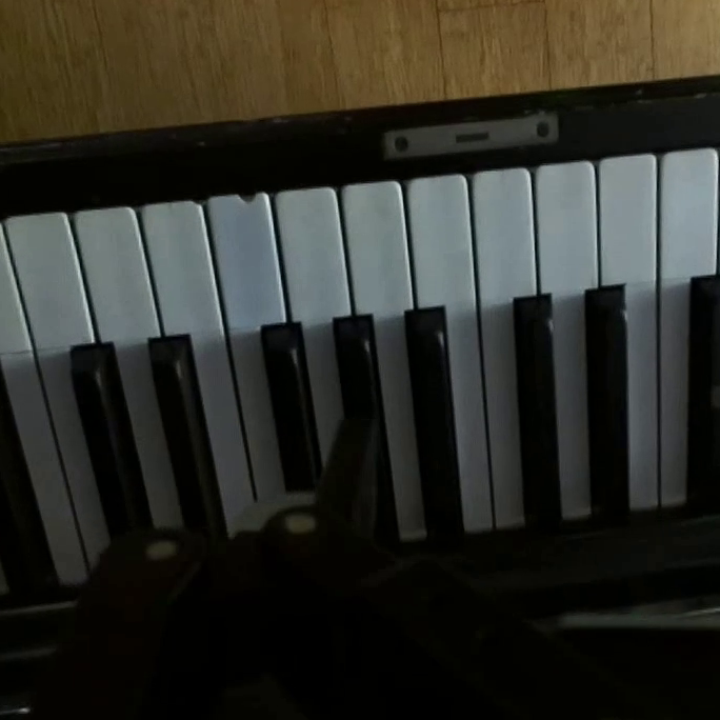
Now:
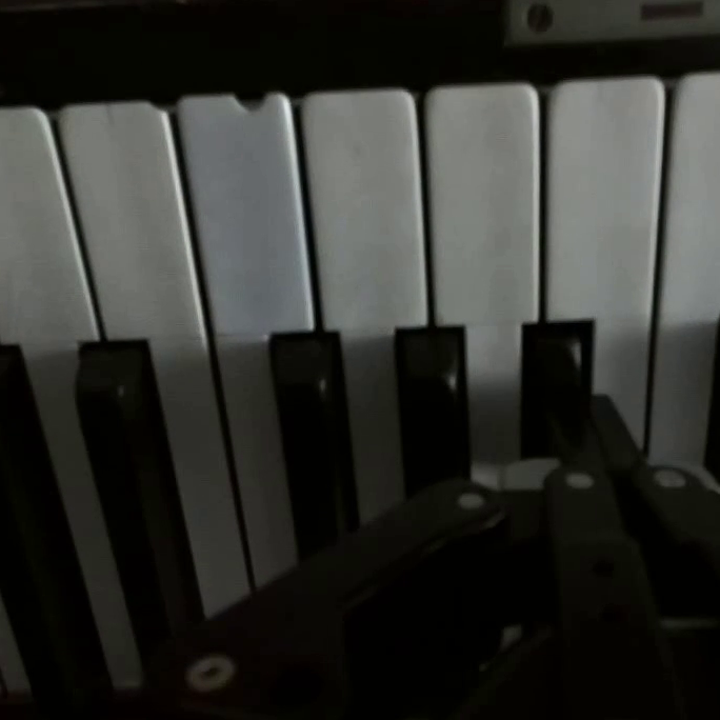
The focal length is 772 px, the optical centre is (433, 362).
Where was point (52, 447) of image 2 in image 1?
[130, 406]
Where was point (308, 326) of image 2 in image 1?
[283, 320]
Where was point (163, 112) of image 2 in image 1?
[199, 205]
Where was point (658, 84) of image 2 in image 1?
[462, 177]
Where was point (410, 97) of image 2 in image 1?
[332, 190]
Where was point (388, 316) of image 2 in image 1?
[328, 311]
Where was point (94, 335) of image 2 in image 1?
[157, 333]
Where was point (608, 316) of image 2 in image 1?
[452, 303]
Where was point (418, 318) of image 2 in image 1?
[345, 311]
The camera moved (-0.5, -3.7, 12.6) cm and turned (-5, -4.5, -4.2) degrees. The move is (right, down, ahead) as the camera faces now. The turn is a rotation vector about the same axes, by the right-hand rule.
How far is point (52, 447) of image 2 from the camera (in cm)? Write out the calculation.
In image 1: (130, 406)
Lens distortion: small
With the camera's turn undone = (130, 406) rotated by (5, 4.5, 4.2) degrees = (198, 319)
Disparity in x = 198 - 52 = 146 px
Pixels from centre = 198 - 433 = -235 px
Depth = (focal length * move right - pixels from centre * move ahead) / disparity = (772 * (-0.5) - (-235) * 12.6) / 146 = (-386 - (-2961)) / 146 = 2575 / 146 = 17.6 cm
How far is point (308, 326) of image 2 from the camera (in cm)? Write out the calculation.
In image 1: (283, 320)
Lens distortion: small
With the camera's turn undone = (283, 320) rotated by (5, 4.5, 4.2) degrees = (350, 244)
Disparity in y = 244 - 326 = -82 px
Pixels from centre = 244 - 362 = -118 px
Depth = (focal length * move down - pixels from centre * move ahead) / disparity = (772 * (-3.7) - (-118) * 12.6) / (-82) = (-2856.4 - (-1486.8)) / (-82) = -1369.6 / (-82) = 16.7 cm
